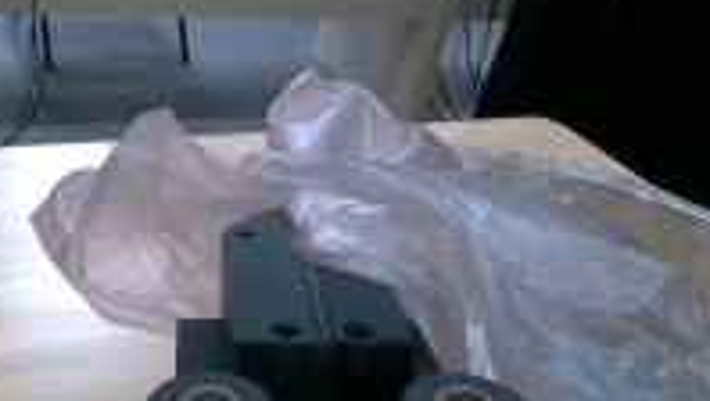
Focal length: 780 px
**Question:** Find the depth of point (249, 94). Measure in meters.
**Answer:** 2.182 meters or so.

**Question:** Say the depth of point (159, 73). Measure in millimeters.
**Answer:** 2171 millimeters.

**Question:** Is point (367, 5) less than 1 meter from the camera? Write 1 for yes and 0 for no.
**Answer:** 0

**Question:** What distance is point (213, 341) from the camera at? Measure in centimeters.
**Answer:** Close to 9.0 centimeters.

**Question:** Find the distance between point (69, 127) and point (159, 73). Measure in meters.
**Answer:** Estimated: 0.435 meters.

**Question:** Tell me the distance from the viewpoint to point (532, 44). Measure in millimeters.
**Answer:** I'd say 1409 millimeters.

